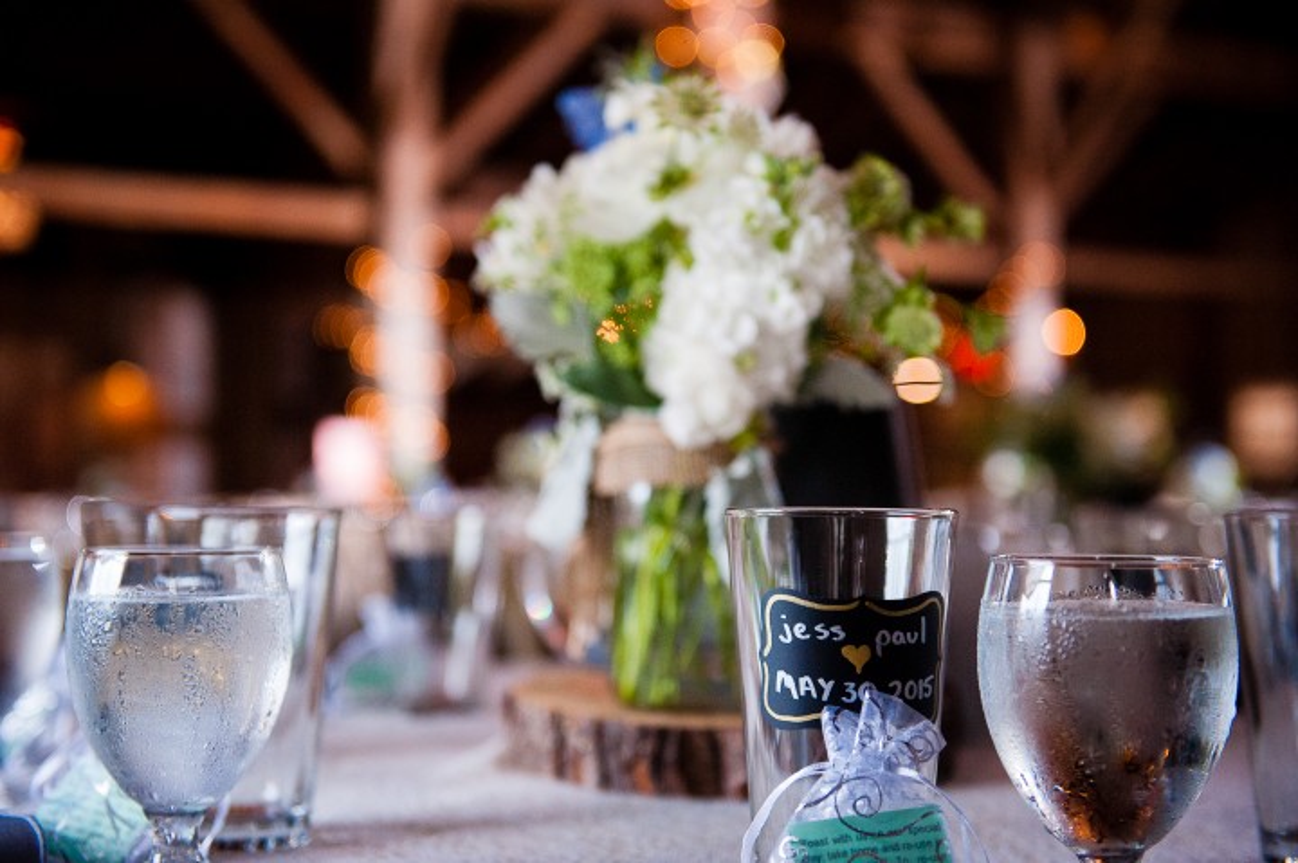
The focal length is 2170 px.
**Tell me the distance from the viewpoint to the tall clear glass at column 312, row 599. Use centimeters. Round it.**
About 104 cm.

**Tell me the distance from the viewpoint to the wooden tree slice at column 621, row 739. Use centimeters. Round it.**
About 118 cm.

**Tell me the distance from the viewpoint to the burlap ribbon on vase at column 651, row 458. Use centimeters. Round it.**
About 123 cm.

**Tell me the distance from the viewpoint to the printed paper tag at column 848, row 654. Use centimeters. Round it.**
About 93 cm.

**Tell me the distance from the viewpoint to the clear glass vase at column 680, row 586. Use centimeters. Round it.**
About 125 cm.

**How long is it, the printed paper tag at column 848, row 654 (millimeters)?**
I make the printed paper tag at column 848, row 654 about 77 mm.

